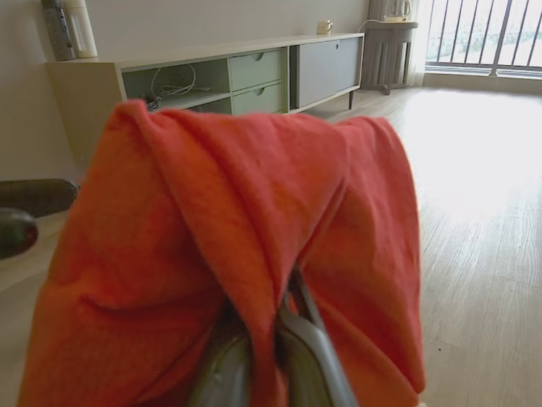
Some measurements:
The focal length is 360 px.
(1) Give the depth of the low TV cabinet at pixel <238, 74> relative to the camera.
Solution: roughly 1.572 m
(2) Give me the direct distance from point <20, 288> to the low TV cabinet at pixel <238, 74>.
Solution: roughly 1.142 m
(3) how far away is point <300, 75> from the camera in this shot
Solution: roughly 1.924 m
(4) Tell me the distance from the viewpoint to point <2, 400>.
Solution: roughly 0.667 m
